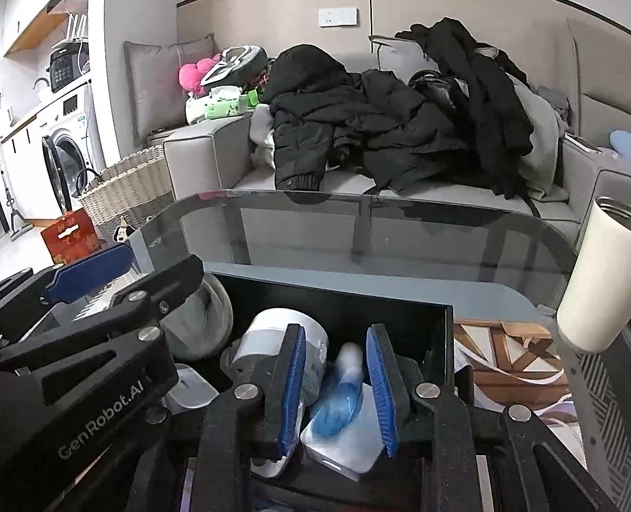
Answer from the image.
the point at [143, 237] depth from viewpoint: 44.0 centimetres
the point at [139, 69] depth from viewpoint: 100.1 centimetres
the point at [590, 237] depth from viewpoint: 16.8 centimetres
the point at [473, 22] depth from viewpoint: 89.3 centimetres
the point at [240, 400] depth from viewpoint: 7.1 centimetres
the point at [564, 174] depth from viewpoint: 67.0 centimetres
